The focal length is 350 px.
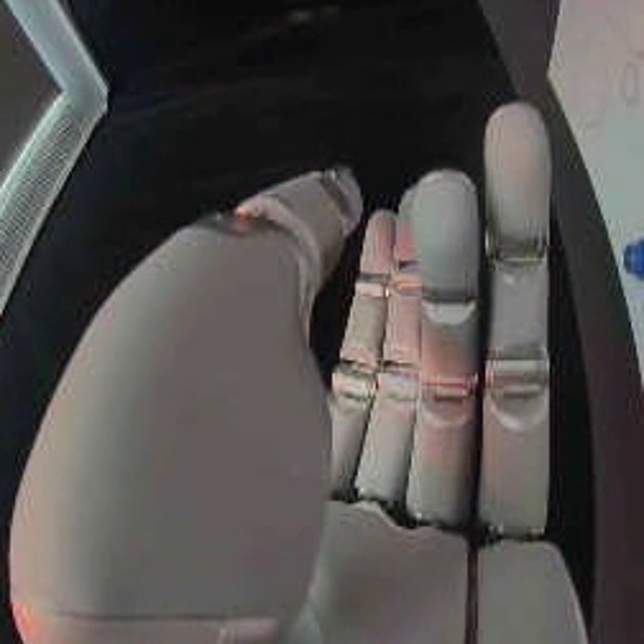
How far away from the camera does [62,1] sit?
1176 millimetres

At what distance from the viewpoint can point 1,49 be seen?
1.042 m

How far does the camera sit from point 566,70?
27.0cm

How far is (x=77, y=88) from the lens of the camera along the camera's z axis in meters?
1.397

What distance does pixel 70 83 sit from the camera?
53.38 inches

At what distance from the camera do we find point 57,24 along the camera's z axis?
1226 mm

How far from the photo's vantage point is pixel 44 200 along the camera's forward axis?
1.324 meters

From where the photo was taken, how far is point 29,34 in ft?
3.707

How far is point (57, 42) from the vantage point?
125.1 cm
